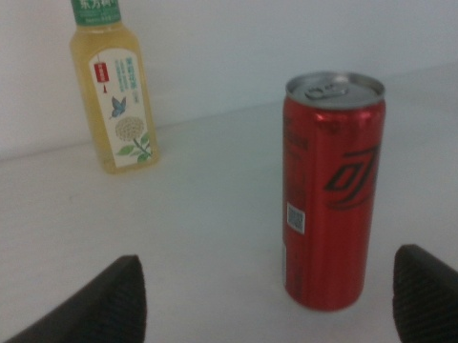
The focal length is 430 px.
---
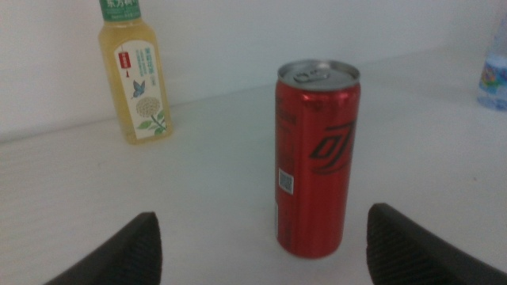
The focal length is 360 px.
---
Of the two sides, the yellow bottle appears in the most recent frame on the left.
